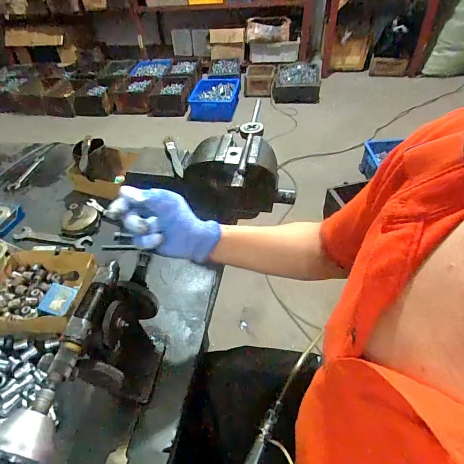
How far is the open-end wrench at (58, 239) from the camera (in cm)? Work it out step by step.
Edge pixels: (13, 234), (92, 244)
Physical size across the view ≈ 16.6 cm
Size in pixels = √((92 - 13)² + (244 - 234)²) = 80 px
Focal length ≈ 330 px
Depth = focal length · physical size / size in pixels = 330 · 16.6 / 80 = 68.5 cm
